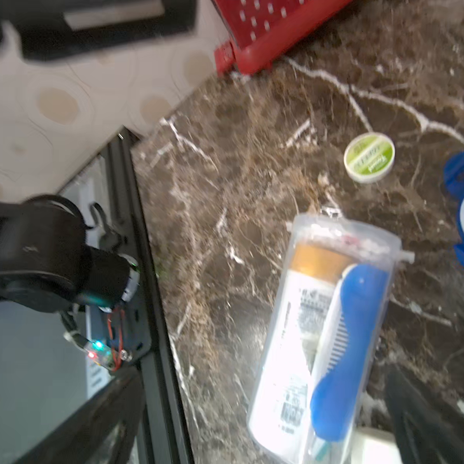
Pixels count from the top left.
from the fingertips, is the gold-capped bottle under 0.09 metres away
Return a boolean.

true

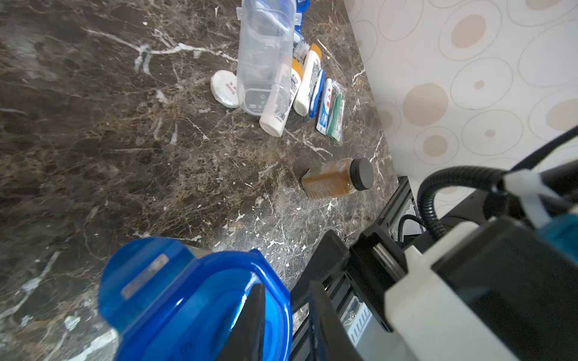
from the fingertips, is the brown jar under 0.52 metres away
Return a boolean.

true

